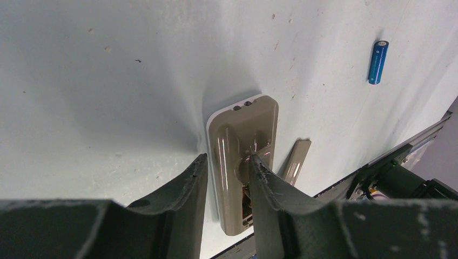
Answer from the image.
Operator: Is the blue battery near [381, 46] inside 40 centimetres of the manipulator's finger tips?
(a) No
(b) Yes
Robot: (b) Yes
